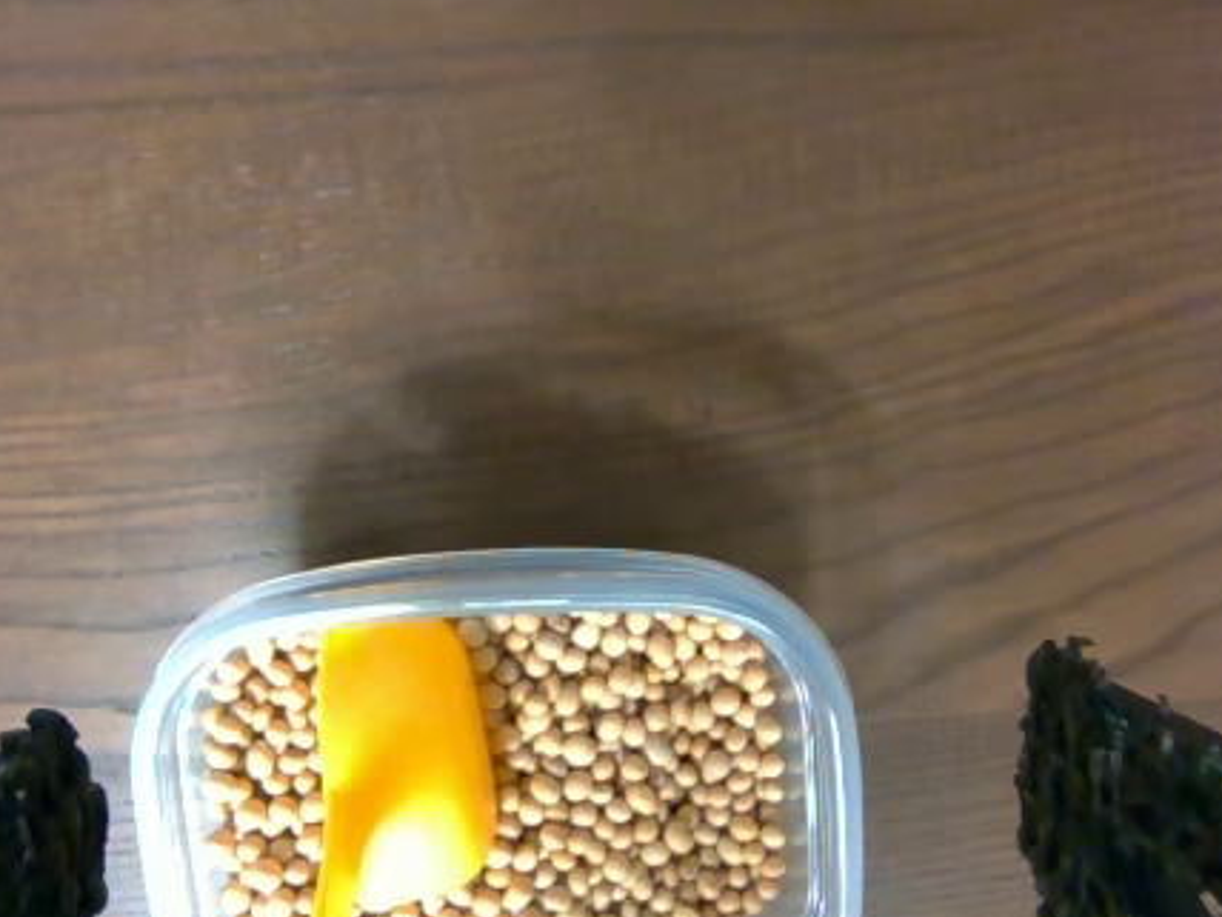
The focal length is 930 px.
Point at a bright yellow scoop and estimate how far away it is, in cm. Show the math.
Position in the image: (404, 747)
Endpoints: (401, 904), (410, 624)
Span in the image = sqrt((410 - 401)^2 + (904 - 624)^2) = 280 px
Actual span ≈ 5.8 cm
Distance from the camera = focal length * actual span / span in the image = 930 * 5.8 / 280 = 19.3 cm
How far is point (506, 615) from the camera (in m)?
0.215
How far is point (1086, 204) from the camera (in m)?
0.251
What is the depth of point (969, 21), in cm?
24.6
